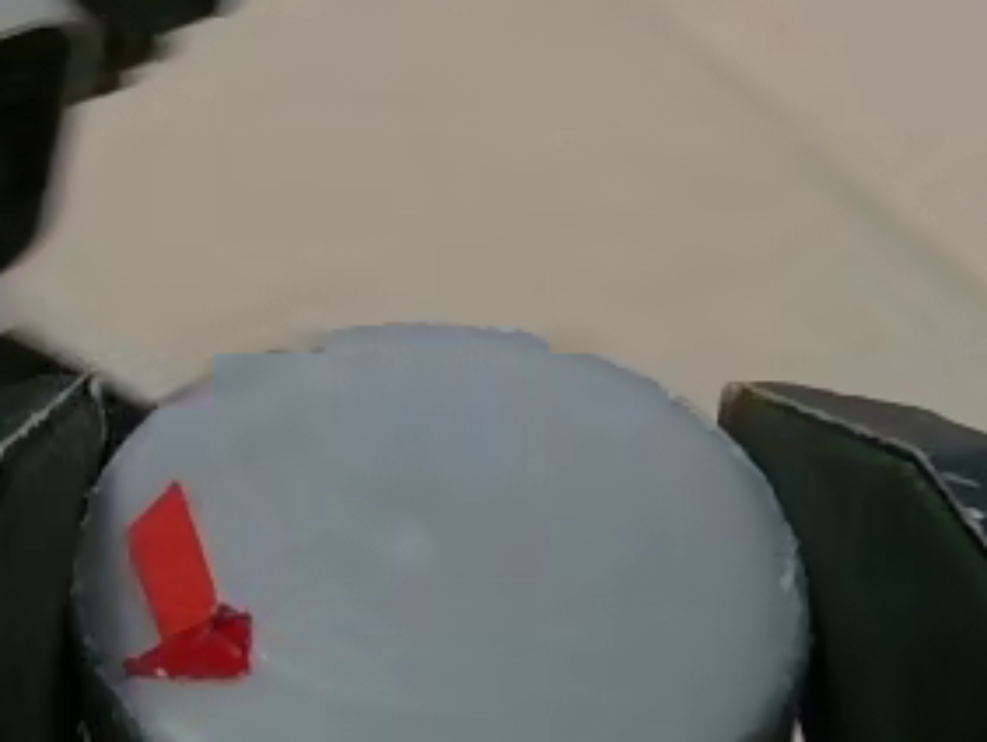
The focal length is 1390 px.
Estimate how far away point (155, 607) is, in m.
0.083
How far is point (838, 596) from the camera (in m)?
0.084
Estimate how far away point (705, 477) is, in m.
0.090
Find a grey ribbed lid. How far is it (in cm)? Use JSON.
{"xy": [509, 726], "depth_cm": 7.6}
